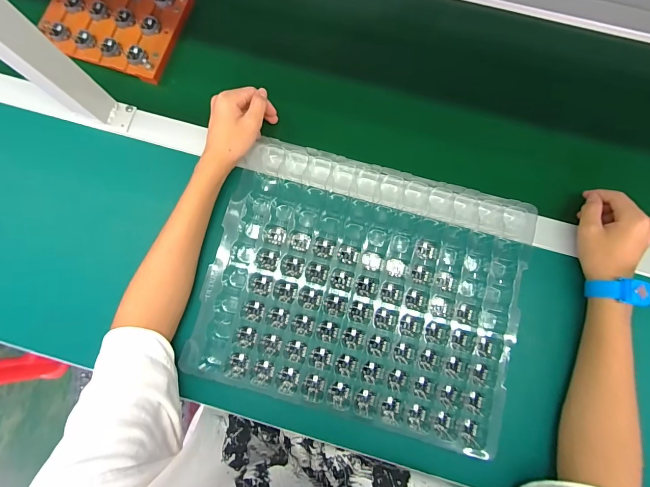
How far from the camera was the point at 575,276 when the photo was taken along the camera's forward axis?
405mm

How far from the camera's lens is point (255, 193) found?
1.379ft

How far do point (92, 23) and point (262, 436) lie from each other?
623 mm

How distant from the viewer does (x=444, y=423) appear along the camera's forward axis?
15.40 inches

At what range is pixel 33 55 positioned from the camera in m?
0.347

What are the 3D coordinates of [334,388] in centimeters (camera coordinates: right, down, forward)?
(1.2, 17.4, 39.9)

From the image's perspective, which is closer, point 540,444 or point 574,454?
point 574,454

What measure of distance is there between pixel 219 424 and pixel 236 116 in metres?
0.353

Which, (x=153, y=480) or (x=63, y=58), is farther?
(x=63, y=58)

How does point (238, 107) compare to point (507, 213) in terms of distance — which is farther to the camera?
point (507, 213)

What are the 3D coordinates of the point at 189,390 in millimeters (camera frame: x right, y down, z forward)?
(-160, 174, 392)

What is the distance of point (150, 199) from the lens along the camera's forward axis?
0.631 meters

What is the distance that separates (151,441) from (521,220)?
1.522ft

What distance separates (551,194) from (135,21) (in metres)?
0.652

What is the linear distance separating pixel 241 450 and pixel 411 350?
0.738 ft

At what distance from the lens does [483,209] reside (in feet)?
1.417

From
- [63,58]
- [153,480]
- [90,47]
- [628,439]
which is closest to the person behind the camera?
[153,480]

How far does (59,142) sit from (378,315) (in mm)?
566

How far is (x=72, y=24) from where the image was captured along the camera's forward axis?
48.2cm

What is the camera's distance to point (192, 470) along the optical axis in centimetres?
29.9

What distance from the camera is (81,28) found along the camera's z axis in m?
0.482

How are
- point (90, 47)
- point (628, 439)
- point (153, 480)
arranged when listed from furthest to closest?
point (90, 47) > point (628, 439) > point (153, 480)

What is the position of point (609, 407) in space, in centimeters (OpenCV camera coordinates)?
(29.2, 16.8, 34.1)
